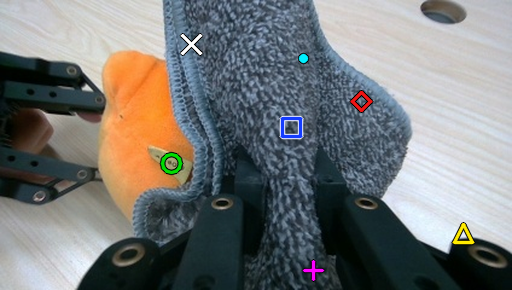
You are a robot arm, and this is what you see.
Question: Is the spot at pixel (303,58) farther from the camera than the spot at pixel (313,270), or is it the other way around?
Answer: It would be the spot at pixel (303,58).

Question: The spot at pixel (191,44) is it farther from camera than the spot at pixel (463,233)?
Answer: No.

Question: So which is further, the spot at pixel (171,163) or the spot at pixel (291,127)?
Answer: The spot at pixel (171,163) is the farther one.

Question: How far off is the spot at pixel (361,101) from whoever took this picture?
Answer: About 4.3 inches.

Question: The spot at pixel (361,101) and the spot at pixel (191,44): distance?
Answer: Looks like 2.8 inches.

